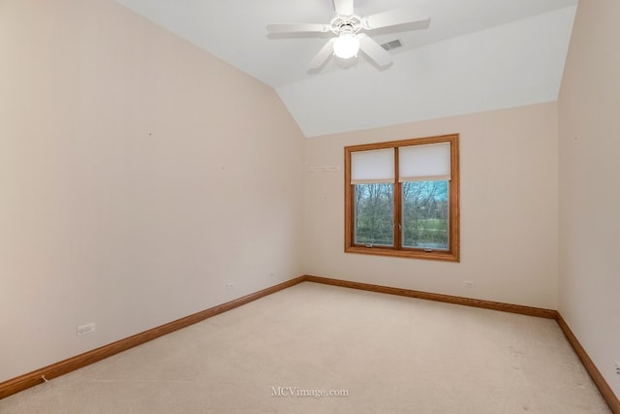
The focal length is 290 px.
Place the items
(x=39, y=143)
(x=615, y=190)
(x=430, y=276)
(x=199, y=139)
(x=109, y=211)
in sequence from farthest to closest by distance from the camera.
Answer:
1. (x=430, y=276)
2. (x=199, y=139)
3. (x=109, y=211)
4. (x=39, y=143)
5. (x=615, y=190)

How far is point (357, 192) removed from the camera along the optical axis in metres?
4.96

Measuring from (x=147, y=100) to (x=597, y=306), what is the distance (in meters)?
4.24

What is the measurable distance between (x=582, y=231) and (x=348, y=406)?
7.93 feet

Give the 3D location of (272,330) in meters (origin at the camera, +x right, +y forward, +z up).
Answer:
(-0.40, 3.14, -1.32)

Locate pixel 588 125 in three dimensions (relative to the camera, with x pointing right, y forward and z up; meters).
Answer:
(2.25, 2.37, 0.66)

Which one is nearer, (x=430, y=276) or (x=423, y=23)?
(x=423, y=23)

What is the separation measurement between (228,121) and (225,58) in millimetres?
764

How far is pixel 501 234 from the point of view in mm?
3699

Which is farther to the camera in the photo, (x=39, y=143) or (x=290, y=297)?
(x=290, y=297)

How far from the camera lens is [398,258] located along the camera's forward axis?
4387 millimetres

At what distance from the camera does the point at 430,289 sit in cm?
414

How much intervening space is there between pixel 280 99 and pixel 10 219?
361cm

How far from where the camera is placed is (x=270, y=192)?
14.8 ft

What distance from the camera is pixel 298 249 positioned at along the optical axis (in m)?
5.14

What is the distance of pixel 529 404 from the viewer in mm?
1939

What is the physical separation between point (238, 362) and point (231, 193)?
6.76 ft

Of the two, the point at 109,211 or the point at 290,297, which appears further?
the point at 290,297

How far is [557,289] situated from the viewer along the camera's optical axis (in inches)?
134

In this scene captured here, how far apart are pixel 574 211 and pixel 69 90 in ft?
15.0

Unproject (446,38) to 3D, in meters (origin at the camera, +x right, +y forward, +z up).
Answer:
(1.48, 3.19, 1.84)

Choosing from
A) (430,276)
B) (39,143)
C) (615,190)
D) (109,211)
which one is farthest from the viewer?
(430,276)

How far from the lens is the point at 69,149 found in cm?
239
